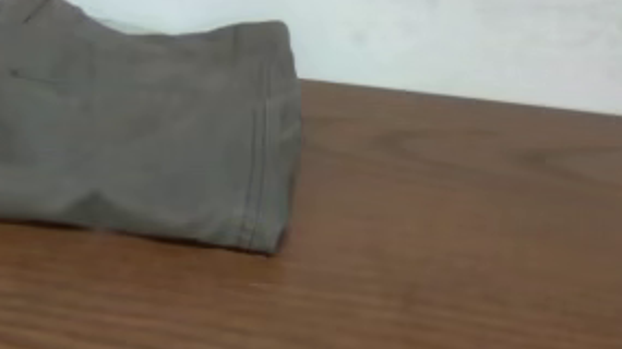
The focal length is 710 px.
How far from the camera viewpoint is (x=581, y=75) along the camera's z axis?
600 millimetres

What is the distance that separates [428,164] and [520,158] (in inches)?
3.01

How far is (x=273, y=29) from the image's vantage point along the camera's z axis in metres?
0.559

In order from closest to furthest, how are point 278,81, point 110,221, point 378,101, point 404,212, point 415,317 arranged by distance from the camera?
1. point 415,317
2. point 110,221
3. point 404,212
4. point 278,81
5. point 378,101

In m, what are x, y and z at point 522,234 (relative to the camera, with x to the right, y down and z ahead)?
(0.134, 0.038, 0.443)

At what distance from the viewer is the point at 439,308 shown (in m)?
0.374

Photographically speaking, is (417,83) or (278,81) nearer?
(278,81)

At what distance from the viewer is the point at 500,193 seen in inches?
19.14

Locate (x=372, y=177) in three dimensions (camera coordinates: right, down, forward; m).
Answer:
(0.042, 0.003, 0.487)

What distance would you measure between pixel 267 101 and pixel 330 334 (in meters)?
0.187

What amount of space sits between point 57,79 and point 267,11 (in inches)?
6.94

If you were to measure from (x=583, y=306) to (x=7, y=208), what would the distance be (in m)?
0.324

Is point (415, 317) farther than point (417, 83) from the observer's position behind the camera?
No

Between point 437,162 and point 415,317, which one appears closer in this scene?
point 415,317

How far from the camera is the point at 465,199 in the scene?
47.3 centimetres

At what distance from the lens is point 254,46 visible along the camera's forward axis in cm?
54.6

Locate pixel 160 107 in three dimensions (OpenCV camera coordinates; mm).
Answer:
(-100, -44, 482)

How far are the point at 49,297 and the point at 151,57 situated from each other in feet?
0.779

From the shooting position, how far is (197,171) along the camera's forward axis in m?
0.427

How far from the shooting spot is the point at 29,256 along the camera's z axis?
0.380 metres

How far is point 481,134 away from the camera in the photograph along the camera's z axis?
1.841ft

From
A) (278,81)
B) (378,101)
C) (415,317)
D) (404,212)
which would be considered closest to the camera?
(415,317)

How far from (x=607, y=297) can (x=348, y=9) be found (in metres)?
0.310
